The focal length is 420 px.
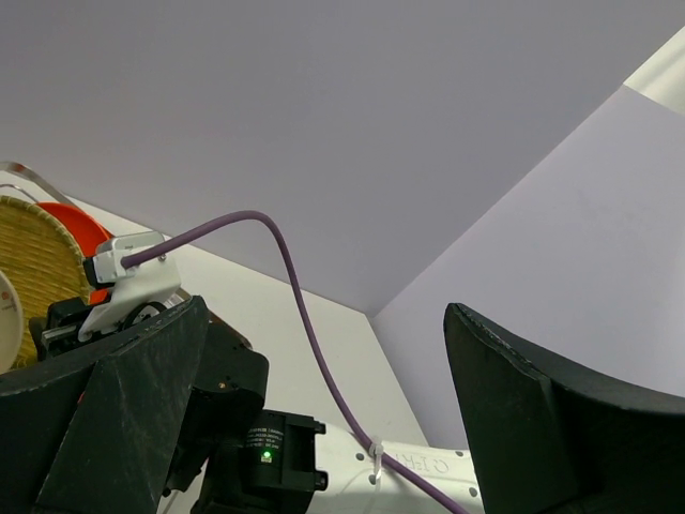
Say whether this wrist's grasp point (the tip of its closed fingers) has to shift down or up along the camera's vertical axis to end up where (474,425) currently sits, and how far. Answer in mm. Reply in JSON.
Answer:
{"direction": "down", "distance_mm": 29}

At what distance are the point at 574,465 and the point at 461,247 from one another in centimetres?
111.4

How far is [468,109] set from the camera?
0.883 metres

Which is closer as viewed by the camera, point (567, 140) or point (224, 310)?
point (224, 310)

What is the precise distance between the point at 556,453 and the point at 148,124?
762 millimetres

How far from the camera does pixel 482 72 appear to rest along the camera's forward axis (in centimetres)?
83.4

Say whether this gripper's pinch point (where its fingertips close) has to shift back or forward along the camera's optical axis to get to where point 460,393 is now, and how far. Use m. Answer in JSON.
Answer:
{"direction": "back", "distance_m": 0.018}

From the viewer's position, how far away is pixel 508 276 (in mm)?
1019

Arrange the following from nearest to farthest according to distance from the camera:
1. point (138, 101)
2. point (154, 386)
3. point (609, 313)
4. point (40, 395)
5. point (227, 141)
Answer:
point (40, 395)
point (154, 386)
point (138, 101)
point (227, 141)
point (609, 313)

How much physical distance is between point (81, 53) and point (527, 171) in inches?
38.46

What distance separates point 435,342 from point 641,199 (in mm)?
564

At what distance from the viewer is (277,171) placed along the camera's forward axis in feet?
2.735

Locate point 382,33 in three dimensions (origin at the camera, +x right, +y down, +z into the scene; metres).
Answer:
(0.072, -0.390, 0.718)

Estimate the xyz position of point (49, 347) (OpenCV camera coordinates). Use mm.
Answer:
(-197, 59, 280)

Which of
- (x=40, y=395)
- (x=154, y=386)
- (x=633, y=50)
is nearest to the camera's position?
(x=40, y=395)

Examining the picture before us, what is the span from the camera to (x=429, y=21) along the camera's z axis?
2.400 feet

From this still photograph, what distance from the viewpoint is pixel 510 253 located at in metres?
1.037

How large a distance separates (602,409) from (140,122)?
0.768 metres

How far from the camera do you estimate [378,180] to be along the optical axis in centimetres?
93.1

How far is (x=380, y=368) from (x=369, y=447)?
748 millimetres

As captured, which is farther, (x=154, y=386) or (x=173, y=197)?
(x=173, y=197)

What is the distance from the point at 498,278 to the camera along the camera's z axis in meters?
1.037

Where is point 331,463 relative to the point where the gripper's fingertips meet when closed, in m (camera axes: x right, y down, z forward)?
(-0.001, 0.133, 0.161)

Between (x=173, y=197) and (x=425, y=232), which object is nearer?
(x=173, y=197)

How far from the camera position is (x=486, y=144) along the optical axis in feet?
3.161

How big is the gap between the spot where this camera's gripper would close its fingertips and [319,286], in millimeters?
952

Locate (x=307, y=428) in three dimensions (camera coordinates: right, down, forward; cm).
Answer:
(-2.6, 13.2, 32.7)
